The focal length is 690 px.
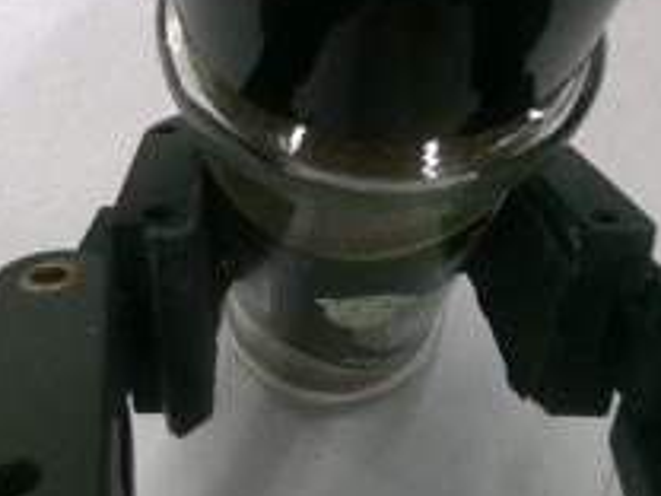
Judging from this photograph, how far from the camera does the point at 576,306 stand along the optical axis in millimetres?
72

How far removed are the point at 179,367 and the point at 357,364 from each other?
0.107 feet

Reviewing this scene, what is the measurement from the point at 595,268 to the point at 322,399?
0.064m

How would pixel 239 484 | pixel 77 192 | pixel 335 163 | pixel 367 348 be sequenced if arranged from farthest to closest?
pixel 77 192 > pixel 239 484 > pixel 367 348 > pixel 335 163

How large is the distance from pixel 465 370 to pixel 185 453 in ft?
0.174

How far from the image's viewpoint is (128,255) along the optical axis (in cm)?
7.1

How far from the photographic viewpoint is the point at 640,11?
175 mm

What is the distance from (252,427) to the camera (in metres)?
0.123

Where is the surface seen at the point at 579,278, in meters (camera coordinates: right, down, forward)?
(0.025, 0.003, 0.071)

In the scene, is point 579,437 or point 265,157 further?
point 579,437

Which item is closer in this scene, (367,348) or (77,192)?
(367,348)

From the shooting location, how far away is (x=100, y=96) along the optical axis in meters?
0.154

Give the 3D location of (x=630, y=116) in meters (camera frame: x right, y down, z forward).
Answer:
(0.068, -0.030, 0.159)

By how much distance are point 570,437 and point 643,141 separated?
0.232 feet

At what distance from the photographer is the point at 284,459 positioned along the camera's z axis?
0.397 feet

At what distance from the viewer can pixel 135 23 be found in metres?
0.164

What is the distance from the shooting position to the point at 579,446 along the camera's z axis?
0.410ft
